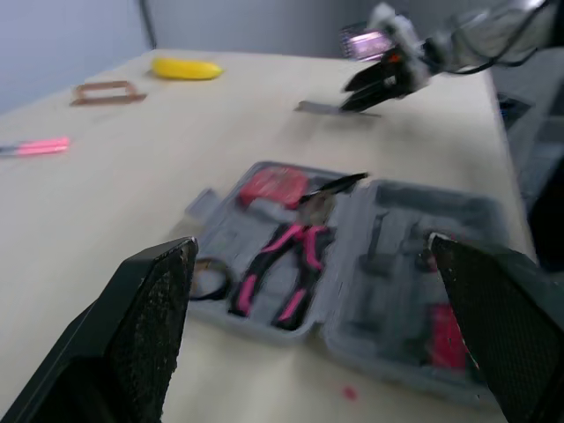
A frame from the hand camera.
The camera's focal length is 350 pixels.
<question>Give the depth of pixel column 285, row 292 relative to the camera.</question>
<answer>240 mm.</answer>
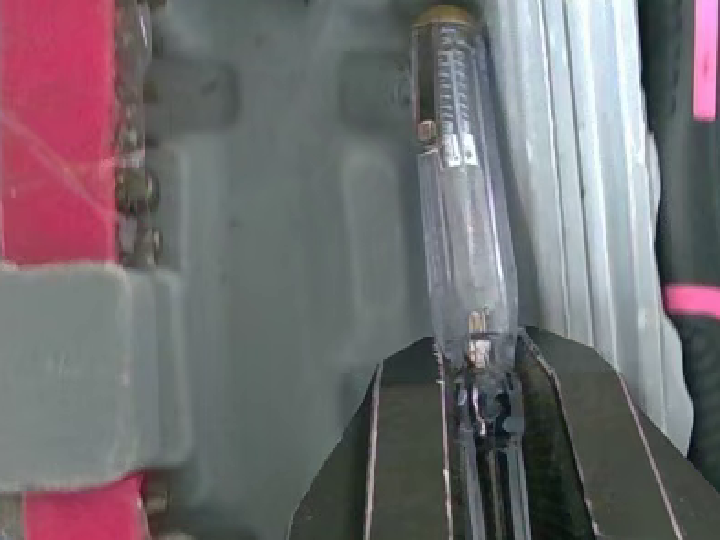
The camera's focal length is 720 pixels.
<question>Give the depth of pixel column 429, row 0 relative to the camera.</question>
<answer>111 mm.</answer>
